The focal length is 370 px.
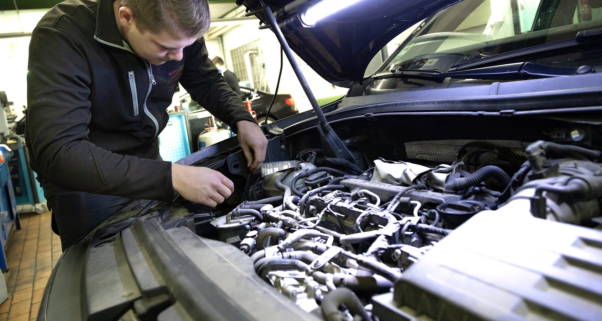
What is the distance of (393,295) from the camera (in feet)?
2.11

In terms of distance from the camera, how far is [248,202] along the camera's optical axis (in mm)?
1406

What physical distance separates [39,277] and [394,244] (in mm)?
3158

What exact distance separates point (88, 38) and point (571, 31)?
1670 mm

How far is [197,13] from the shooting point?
1.24 metres

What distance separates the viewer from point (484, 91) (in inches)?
47.2

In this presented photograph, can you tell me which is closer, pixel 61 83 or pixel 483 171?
pixel 483 171

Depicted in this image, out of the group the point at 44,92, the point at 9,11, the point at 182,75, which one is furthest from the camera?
the point at 9,11

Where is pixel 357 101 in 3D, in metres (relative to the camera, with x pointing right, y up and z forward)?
(0.27, 0.28, 1.72)

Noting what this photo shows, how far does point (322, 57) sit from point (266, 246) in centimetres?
101

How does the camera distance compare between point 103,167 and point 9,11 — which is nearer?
point 103,167

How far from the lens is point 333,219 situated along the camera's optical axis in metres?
1.12

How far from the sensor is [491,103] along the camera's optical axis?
111 cm

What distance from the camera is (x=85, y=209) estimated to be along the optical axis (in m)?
1.46

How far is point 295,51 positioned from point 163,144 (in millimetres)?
4145

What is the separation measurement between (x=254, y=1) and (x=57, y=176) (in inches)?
35.5

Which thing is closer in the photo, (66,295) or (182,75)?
(66,295)

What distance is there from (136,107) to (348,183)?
3.07 feet

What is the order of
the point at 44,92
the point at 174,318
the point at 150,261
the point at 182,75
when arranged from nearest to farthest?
1. the point at 174,318
2. the point at 150,261
3. the point at 44,92
4. the point at 182,75

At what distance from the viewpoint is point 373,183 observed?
1.21 metres

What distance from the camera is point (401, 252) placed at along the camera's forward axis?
833 millimetres

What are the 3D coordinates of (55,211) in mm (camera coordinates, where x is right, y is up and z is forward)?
(-999, -208, 1501)

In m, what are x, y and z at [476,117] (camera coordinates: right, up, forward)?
(0.56, 0.14, 1.17)
